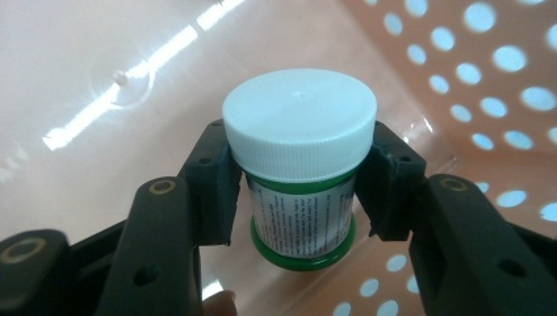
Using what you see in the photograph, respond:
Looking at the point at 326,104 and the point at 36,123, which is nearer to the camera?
the point at 326,104

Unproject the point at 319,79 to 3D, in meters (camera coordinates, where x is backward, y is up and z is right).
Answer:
(-0.082, 0.023, 0.012)

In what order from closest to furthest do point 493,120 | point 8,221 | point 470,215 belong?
1. point 470,215
2. point 493,120
3. point 8,221

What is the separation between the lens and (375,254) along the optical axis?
12.7 cm

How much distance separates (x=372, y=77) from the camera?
0.429 feet

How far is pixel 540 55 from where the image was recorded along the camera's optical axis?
0.246ft

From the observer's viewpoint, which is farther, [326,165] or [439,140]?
[439,140]

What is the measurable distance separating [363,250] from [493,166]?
0.214ft

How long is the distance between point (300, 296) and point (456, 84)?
4.42 inches

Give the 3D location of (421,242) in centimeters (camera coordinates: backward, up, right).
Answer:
(-6.2, -1.9, 3.1)

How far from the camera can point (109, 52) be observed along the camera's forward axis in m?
0.123

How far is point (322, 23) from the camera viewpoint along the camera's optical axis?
0.419 ft

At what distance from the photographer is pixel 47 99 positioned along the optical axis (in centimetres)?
12.2

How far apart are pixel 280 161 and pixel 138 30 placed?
10.1 cm

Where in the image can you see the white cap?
[298, 121]

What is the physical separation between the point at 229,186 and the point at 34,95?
10.4cm

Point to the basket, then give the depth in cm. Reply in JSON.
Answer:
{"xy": [460, 79], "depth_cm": 10.2}

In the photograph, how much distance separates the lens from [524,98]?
0.285 feet

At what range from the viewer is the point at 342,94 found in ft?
0.249
